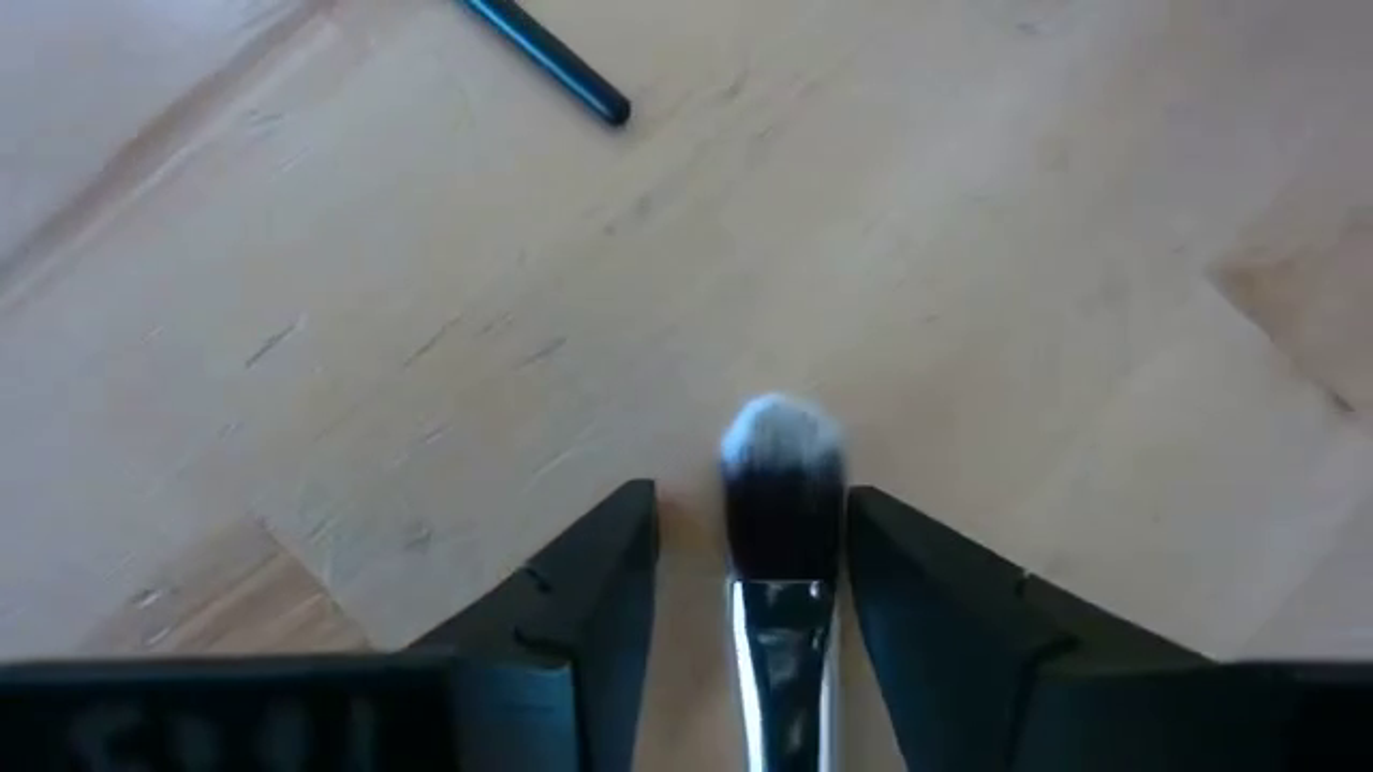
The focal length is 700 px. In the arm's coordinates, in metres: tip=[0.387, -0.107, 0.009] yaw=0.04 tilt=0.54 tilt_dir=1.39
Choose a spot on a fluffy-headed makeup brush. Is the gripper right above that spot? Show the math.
Fluffy-headed makeup brush: pixel (784, 477)
Spot straight below the gripper: (756, 513)
Offset right in the picture ≈ 0.002 m
Offset up in the picture ≈ 0.006 m
Picture right, in the arm's axes = (cos(yaw), sin(yaw)) = (cos(0.04), sin(0.04)) = (0.999, 0.040)
Picture up, in the arm's axes = (-sin(yaw), cos(yaw)) = (-0.040, 0.999)
Move = offset right × picture right + offset up × picture up = 0.002 × (0.999, 0.040) + 0.006 × (-0.040, 0.999) = (0.002, 0.006) m
New position = tip + move = (0.387, -0.107) + (0.002, 0.006) = (0.389, -0.101) m
Length of the move = √(0.002² + 0.006²) = 0.006 m
Lined up (within 0.02 m)? 0.006 < 0.02, so yes
